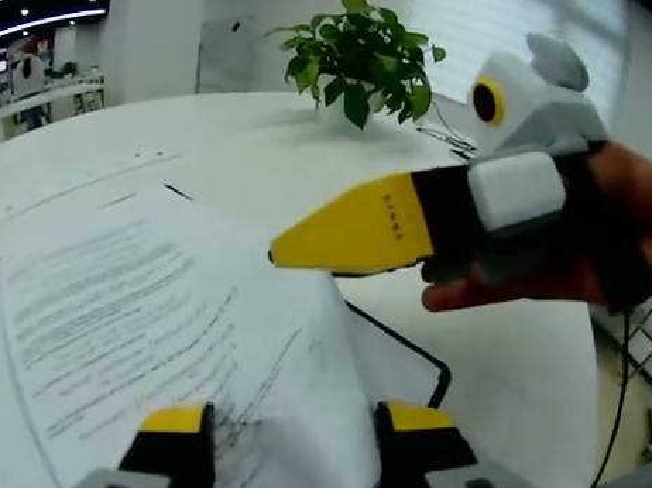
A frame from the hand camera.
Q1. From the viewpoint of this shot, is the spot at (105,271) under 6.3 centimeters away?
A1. Nope.

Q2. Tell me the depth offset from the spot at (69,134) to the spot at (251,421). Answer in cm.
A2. About -32.3 centimeters.

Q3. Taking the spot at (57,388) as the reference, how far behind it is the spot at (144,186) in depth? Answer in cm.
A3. About 19.4 centimeters.

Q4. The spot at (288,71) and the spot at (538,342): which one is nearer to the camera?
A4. The spot at (538,342).

